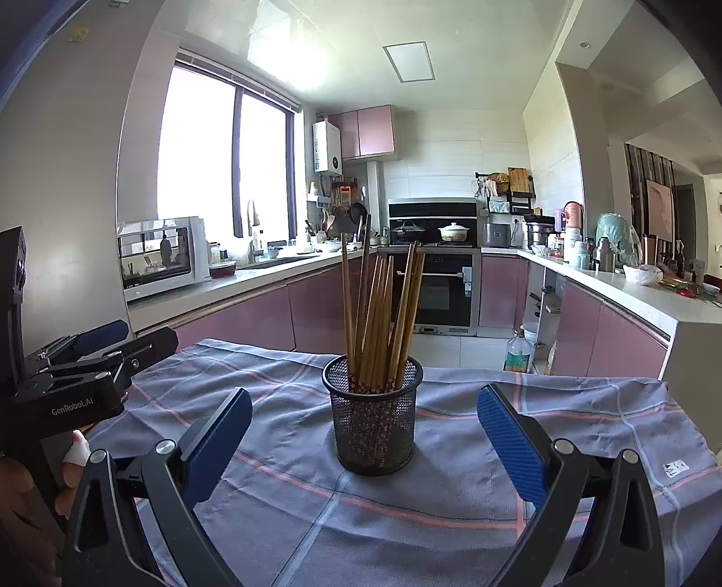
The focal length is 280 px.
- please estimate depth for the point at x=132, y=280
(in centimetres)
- Approximately 65.7 centimetres
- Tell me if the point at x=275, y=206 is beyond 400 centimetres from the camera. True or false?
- False
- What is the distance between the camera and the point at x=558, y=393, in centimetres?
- Approximately 30.8 centimetres
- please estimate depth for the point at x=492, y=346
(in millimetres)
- Approximately 2133 millimetres
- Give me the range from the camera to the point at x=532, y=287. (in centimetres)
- Approximately 178.8 centimetres
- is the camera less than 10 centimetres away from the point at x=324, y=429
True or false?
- False
